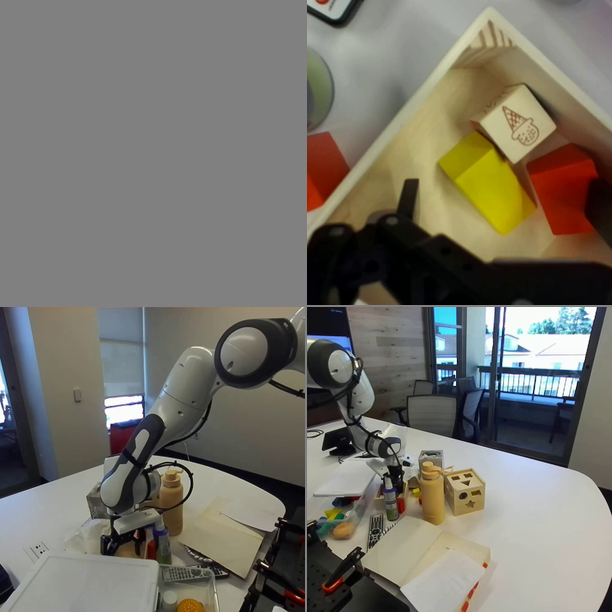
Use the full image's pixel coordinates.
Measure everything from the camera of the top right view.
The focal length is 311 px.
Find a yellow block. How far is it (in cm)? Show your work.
Position in the image: (488, 184)
Edge pixels: (456, 144), (522, 220)
Apparent size = sqrt((522 - 456)^2 + (220 - 144)^2) = 101 px
Physical size: about 5.5 cm
Distance from the camera = focal length * physical size / apparent size = 311 * 5.5 / 101 = 16.9 cm
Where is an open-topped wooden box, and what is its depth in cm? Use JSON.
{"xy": [428, 127], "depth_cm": 17.7}
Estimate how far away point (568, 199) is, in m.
0.161
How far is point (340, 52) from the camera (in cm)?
16.8
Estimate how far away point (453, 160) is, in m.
0.170
